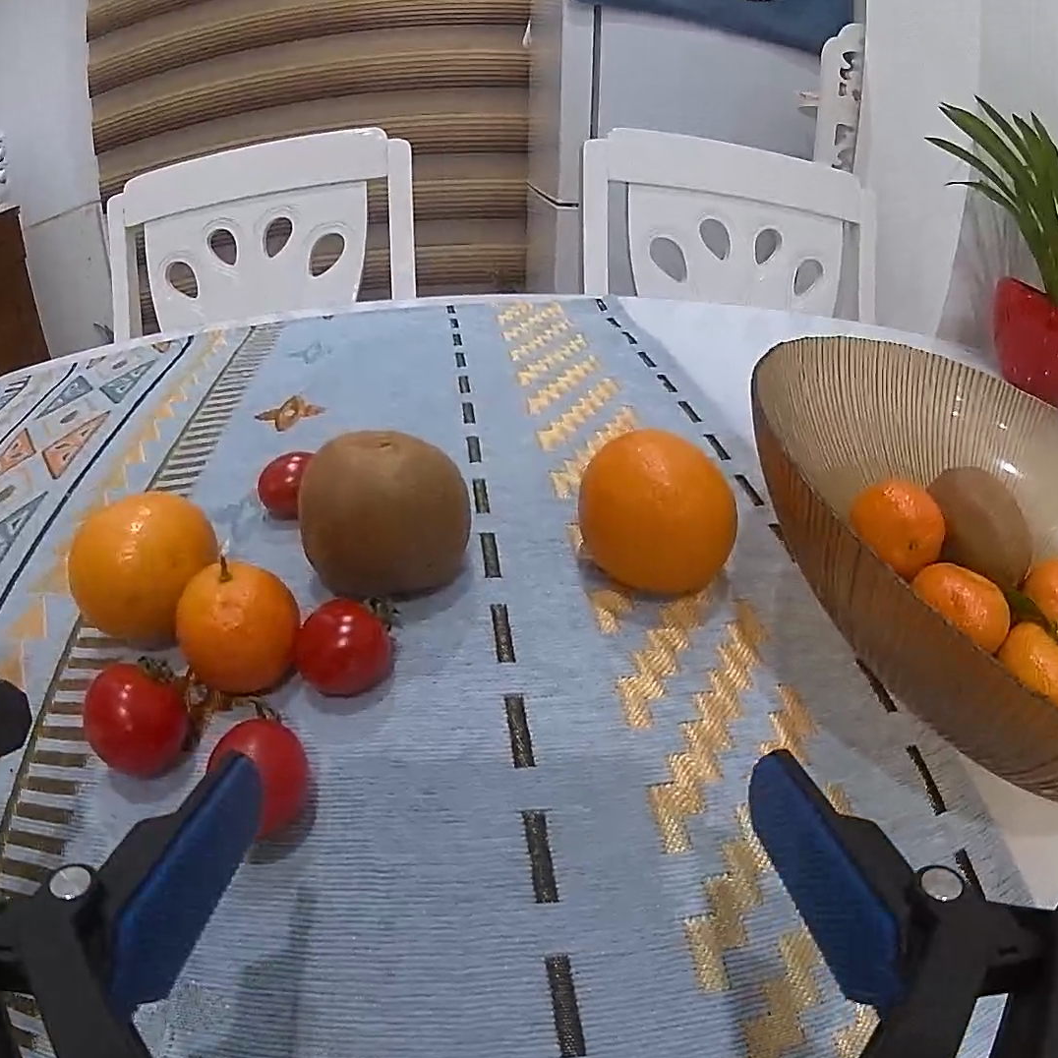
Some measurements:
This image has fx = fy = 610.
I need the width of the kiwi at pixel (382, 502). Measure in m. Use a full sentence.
The breadth of the kiwi at pixel (382, 502) is about 0.057 meters.
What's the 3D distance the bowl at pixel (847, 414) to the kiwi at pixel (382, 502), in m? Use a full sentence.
The real-world distance between the bowl at pixel (847, 414) and the kiwi at pixel (382, 502) is approximately 0.217 meters.
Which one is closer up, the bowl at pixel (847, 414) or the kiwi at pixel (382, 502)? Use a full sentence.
Comparing the bowl at pixel (847, 414) with the kiwi at pixel (382, 502), the nearer to the camera is the kiwi.
